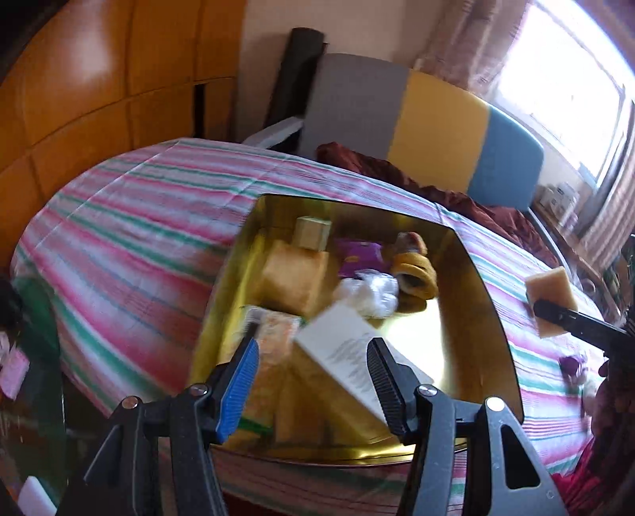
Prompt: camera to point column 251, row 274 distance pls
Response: 26.6 centimeters

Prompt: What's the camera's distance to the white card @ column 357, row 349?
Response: 15.7 centimeters

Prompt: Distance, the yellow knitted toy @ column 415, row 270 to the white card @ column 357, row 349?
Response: 13.7 centimeters

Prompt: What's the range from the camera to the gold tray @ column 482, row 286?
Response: 23.5 centimeters

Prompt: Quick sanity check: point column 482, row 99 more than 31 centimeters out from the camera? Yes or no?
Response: Yes

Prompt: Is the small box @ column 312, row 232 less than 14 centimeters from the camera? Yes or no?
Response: No

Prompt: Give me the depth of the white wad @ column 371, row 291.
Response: 22.4 centimeters

